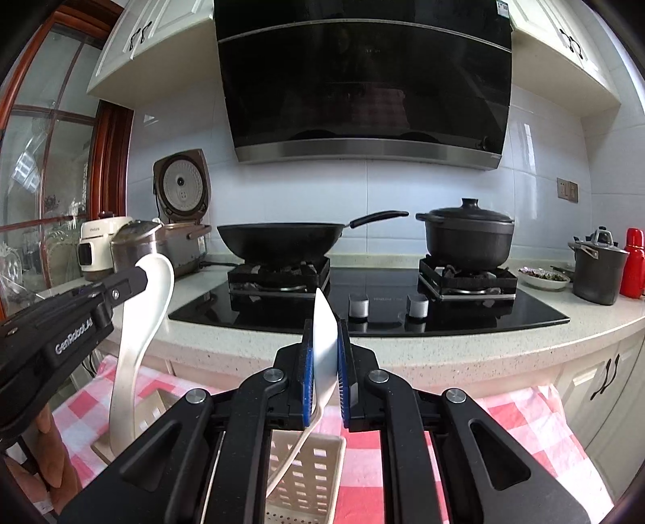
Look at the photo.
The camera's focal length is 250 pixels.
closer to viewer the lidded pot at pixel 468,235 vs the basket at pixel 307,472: the basket
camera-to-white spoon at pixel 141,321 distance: 13cm
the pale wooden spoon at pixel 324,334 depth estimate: 10cm
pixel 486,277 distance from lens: 47cm
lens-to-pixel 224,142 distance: 83cm
